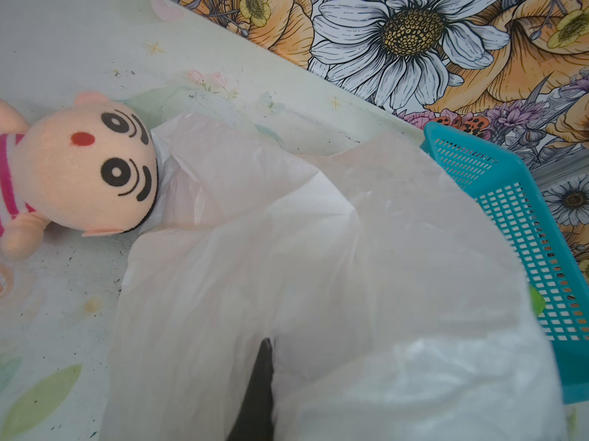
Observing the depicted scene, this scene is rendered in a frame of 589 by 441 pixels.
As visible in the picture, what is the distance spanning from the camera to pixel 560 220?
2.242 ft

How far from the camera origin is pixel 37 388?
18.3 centimetres

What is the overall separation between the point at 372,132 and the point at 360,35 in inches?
6.64

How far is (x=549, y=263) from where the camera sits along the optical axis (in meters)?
0.459

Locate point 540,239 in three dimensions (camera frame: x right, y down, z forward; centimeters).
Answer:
(43.1, 3.0, 47.2)

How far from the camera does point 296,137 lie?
0.426 m

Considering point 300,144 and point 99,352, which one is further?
point 300,144

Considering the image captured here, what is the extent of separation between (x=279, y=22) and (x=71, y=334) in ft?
1.748

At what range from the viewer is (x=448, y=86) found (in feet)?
1.775

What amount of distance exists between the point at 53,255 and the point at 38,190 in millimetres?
86

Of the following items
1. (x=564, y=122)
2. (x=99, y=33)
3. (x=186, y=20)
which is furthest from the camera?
(x=564, y=122)

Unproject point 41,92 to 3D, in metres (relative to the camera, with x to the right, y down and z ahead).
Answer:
(-0.301, -0.143, 0.268)

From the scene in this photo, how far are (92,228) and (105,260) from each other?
60 millimetres

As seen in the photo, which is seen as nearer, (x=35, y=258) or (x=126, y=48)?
(x=35, y=258)

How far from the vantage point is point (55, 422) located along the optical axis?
182 mm

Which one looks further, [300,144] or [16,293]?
[300,144]

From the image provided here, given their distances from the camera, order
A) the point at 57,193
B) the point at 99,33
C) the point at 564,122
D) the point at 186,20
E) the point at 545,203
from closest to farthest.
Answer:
the point at 57,193
the point at 99,33
the point at 186,20
the point at 545,203
the point at 564,122

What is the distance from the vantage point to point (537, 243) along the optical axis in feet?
1.564

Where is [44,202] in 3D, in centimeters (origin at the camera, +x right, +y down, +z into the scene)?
(-17.9, -1.2, 16.4)

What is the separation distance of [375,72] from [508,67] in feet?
0.794

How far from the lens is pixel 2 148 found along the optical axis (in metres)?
0.165

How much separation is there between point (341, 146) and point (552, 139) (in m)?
0.553

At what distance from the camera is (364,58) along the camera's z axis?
1.639ft
